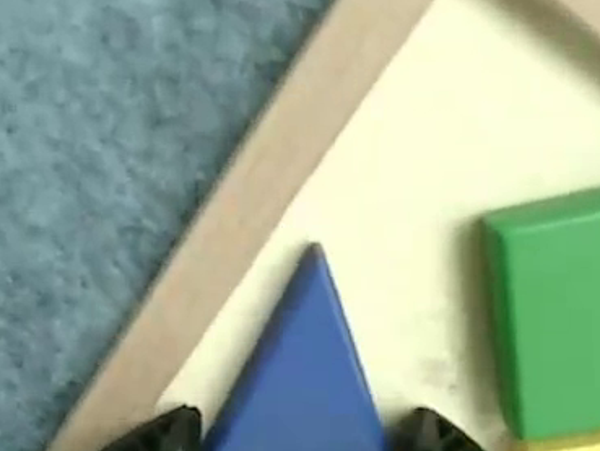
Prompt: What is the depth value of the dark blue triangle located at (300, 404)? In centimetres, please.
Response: 11.2

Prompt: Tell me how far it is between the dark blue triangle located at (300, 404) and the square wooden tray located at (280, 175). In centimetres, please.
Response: 3.7

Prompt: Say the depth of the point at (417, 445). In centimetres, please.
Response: 10.8

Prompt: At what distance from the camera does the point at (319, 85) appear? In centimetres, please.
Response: 9.7

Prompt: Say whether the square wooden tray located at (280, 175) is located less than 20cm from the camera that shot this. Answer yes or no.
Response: Yes.

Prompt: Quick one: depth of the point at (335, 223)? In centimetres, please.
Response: 10.9

